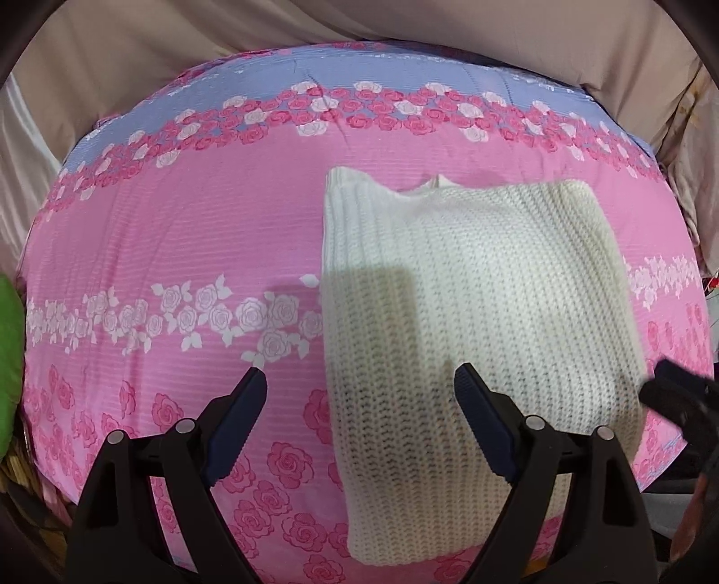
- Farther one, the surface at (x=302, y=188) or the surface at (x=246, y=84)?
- the surface at (x=246, y=84)
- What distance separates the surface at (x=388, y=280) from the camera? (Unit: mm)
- 144mm
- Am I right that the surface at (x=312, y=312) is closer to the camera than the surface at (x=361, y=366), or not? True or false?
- false
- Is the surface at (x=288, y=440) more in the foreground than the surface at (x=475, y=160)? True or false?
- true
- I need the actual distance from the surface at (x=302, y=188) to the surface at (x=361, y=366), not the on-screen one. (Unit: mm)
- 179mm
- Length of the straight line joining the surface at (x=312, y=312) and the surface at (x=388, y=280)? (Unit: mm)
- 78mm
